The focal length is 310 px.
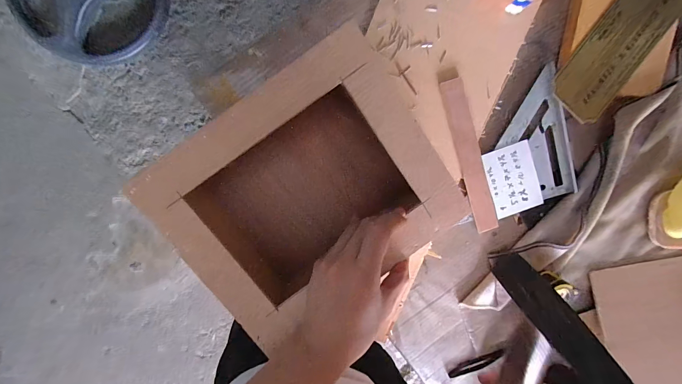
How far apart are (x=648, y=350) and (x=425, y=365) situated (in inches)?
18.63

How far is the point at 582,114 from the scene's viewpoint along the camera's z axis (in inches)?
16.58

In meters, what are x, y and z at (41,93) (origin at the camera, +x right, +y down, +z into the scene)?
(-1.041, -0.342, 1.076)

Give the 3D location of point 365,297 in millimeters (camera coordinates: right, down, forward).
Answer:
(20, 85, 250)

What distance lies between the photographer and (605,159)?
435 mm

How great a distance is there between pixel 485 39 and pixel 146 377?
1561mm

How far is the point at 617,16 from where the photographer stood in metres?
0.407

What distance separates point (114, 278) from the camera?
1154 millimetres

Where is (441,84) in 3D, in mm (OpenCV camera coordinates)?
(134, -143, 411)

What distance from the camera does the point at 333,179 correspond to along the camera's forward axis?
0.414 m

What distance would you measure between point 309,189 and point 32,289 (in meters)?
1.408

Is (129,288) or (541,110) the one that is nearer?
(541,110)

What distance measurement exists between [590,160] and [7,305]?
1.825 m

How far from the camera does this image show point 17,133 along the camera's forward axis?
1.104 metres

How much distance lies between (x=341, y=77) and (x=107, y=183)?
3.959 ft

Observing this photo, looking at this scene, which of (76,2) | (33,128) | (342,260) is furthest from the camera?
(33,128)

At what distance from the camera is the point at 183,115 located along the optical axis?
44.05 inches

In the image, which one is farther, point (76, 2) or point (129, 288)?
point (129, 288)

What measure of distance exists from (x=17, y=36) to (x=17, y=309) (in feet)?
3.215

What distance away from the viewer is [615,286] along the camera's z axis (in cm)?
62.6

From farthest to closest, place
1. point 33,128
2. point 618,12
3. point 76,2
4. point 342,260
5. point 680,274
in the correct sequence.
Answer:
point 33,128 > point 76,2 > point 680,274 > point 618,12 > point 342,260

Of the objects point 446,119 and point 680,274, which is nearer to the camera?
point 446,119

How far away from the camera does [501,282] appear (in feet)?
1.520
